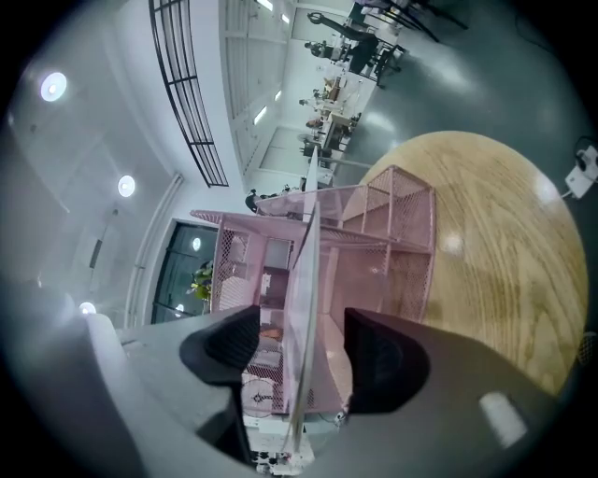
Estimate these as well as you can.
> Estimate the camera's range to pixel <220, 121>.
About 2.0 m
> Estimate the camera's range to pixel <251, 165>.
About 4.4 m
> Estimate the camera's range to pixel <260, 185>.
About 4.2 m
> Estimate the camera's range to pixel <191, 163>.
About 3.1 m
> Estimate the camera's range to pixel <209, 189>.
About 3.8 m
